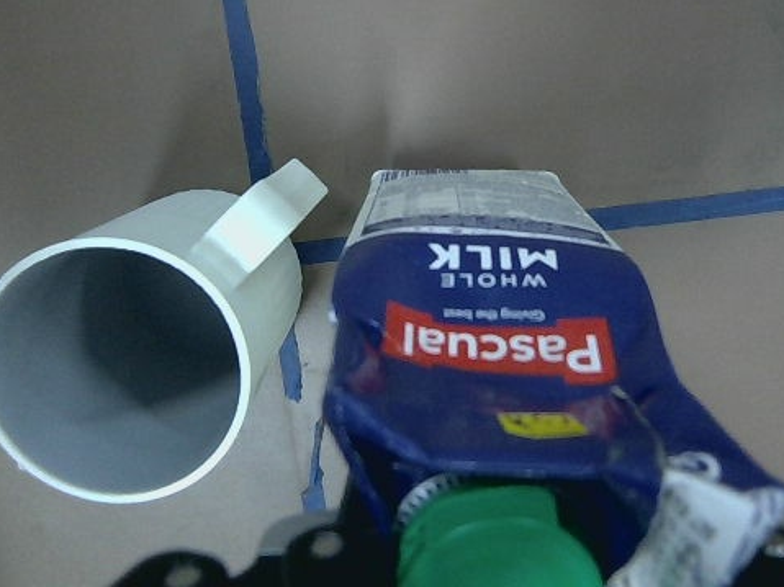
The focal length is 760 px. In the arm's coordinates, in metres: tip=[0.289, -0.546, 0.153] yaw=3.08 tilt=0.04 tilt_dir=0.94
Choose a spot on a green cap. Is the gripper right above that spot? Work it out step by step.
Green cap: pixel (490, 530)
Going straight down, the gripper lands at: (480, 287)
Offset right in the image ≈ -0.003 m
Offset up in the image ≈ 0.014 m, after correcting for the viewing angle (in raw pixels, the point is below the landing spot)
Image right, in the arm's axes = (cos(yaw), sin(yaw)) = (cos(3.08), sin(3.08)) = (-0.998, 0.062)
Image up, in the arm's axes = (-sin(yaw), cos(yaw)) = (-0.062, -0.998)
Move = offset right × image right + offset up × image up = -0.003 × (-0.998, 0.062) + 0.014 × (-0.062, -0.998) = (0.002, -0.014) m
Target = tip + move = (0.289, -0.546) + (0.002, -0.014) = (0.291, -0.560) m
Length of the move = √(0.002² + (-0.014)²) = 0.014 m
Lined up (within 0.02 m)? 0.014 < 0.02, so yes
